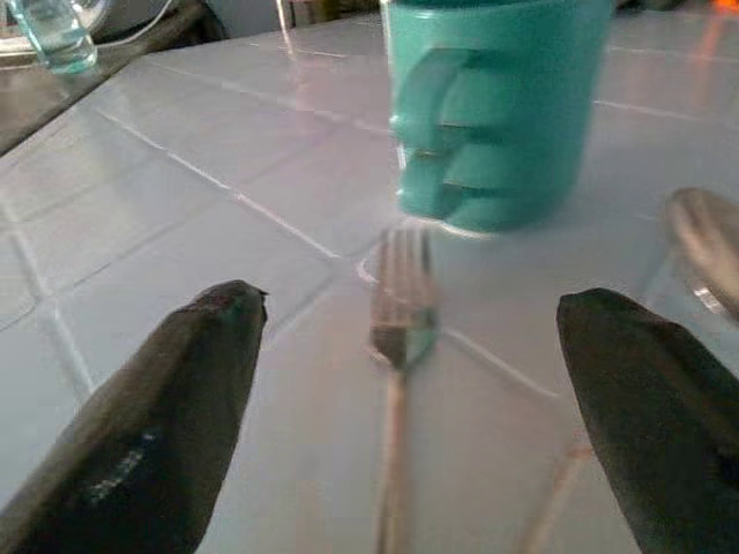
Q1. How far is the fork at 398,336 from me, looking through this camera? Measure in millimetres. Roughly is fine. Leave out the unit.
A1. 163

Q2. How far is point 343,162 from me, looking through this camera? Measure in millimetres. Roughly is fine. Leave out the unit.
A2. 273

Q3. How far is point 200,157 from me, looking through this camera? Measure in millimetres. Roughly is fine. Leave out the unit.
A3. 313

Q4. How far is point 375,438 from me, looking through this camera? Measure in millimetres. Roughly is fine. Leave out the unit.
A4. 135

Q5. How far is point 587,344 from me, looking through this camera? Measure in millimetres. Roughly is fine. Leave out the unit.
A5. 90

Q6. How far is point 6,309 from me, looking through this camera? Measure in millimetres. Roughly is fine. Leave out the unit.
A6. 209

